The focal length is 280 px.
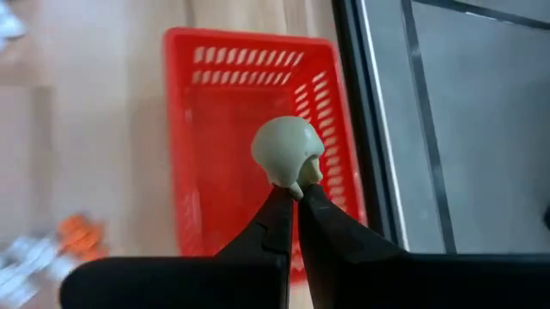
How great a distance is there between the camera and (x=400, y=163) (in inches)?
54.59

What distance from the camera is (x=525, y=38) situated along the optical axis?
1962 mm

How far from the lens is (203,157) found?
205 millimetres

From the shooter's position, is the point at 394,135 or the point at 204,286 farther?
the point at 394,135

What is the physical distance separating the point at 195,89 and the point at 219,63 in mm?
33

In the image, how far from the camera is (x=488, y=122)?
167.4 cm

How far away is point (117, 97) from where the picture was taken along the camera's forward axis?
19.4 cm

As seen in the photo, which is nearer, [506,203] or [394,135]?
[394,135]

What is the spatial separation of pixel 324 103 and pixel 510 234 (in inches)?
76.86

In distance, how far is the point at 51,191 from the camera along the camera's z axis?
0.563 ft

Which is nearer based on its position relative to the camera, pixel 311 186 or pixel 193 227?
pixel 311 186

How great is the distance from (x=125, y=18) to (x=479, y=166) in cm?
189.2

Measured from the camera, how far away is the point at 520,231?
1.598 metres

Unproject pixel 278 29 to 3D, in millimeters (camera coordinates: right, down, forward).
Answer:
(5, -110, 248)

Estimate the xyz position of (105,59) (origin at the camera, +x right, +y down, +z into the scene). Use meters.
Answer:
(-0.118, -0.066, 0.195)

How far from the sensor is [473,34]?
178.1cm

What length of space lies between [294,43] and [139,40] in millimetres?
115

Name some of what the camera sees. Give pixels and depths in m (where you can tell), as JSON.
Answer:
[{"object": "small beige-grey skull", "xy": [288, 153], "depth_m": 0.081}, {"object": "red mesh basket", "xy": [228, 133]}]
